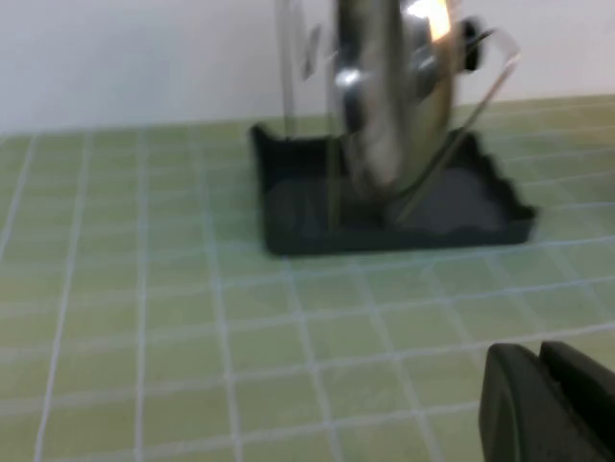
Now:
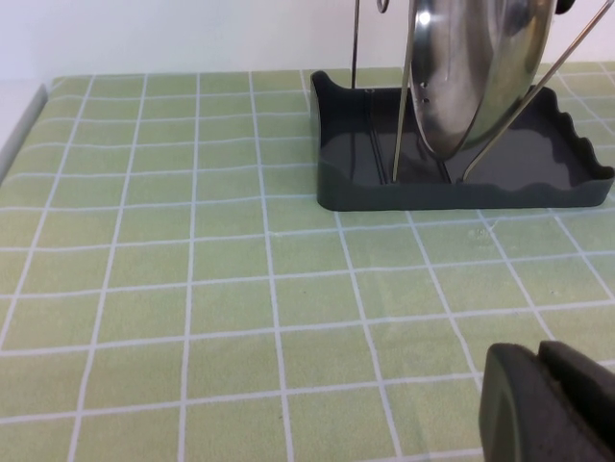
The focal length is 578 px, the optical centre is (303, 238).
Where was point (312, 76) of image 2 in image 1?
[254, 129]
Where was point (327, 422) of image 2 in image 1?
out of view
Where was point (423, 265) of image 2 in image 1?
[366, 307]
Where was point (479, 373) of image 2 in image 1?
[423, 410]
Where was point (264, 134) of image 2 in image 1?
[210, 185]
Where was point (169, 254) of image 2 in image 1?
[119, 309]
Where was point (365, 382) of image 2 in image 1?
[315, 425]
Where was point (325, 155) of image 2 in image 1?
[269, 201]
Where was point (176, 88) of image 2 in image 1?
[120, 142]
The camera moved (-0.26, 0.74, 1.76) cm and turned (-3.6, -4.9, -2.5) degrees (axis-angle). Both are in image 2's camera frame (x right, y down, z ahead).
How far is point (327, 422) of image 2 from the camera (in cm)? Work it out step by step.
Match in image 1: out of view, so can't triangulate
Depth by eye ≈ 29.1 cm
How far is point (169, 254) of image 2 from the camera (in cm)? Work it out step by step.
Match in image 1: (119, 309)
Lens distortion: small
With the camera's turn undone = (119, 309) rotated by (3.6, 4.9, 2.5) degrees = (171, 264)
Disparity in y = 264 - 254 = 10 px
Pixels from centre = 264 - 238 = 26 px
Depth = (focal length × move down - pixels from centre × move ahead) / disparity = (578 × 0.74 - 26 × 1.76) / 10 = (427.72 - 45.76) / 10 = 381.96 / 10 = 38.2 cm
